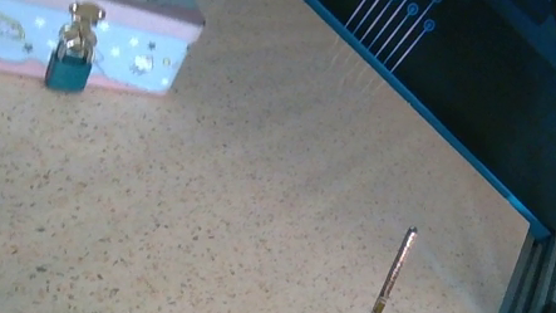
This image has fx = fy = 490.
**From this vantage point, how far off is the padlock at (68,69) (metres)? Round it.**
0.34 metres from the camera.

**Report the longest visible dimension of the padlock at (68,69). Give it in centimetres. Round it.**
Estimated 6 centimetres.

